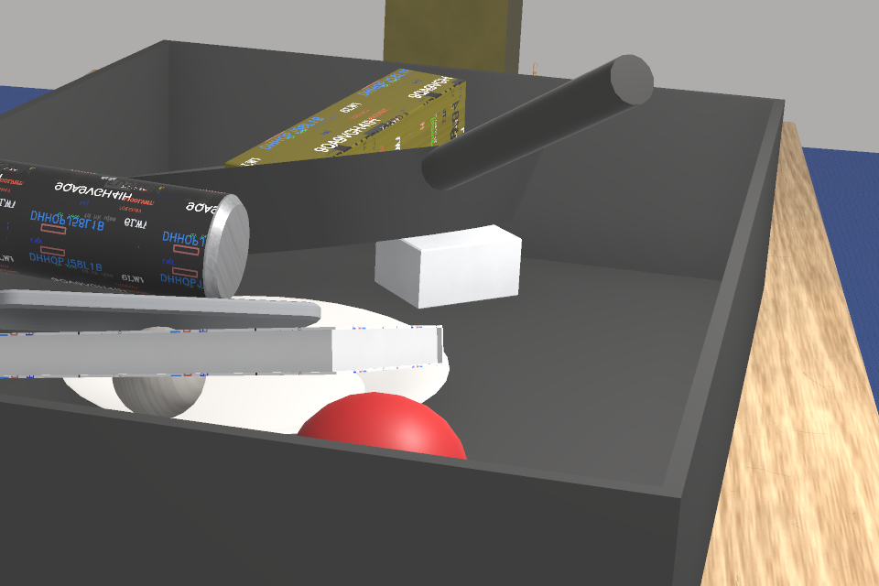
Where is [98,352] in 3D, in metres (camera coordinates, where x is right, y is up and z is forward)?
(-0.127, -0.022, 0.676)

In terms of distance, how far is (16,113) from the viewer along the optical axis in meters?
0.968

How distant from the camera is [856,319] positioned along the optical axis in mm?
3995

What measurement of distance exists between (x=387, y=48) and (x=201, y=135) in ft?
6.678

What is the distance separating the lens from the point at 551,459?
86.0 centimetres

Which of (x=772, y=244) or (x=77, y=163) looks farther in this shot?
(x=772, y=244)

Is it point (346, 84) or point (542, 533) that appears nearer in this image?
point (542, 533)

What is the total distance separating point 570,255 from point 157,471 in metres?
0.603

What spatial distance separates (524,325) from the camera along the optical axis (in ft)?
3.407

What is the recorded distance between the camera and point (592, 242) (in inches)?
45.23

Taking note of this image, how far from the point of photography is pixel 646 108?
1.115 m

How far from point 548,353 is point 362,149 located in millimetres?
151

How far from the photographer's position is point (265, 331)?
0.657m

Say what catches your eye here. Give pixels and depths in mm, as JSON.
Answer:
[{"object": "pan", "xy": [419, 174], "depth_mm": 906}, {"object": "book", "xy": [220, 352], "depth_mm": 662}]

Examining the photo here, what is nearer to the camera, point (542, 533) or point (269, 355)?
point (542, 533)

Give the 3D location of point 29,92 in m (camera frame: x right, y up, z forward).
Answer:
(-1.287, 0.631, 5.706)

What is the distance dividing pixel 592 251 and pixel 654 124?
0.091 metres

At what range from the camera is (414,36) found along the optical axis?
125.34 inches
